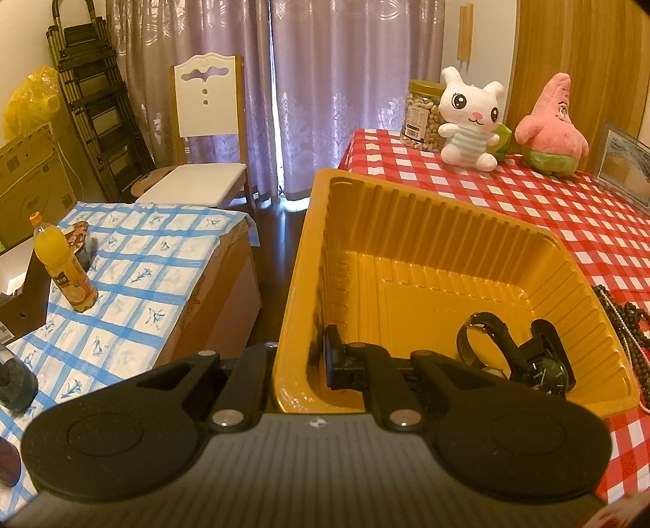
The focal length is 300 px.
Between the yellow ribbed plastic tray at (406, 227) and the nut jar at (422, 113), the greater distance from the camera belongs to the nut jar.
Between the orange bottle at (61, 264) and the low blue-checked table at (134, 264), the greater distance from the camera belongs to the low blue-checked table.
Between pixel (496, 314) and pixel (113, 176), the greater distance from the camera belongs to pixel (113, 176).
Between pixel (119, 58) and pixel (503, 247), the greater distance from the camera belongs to pixel (119, 58).
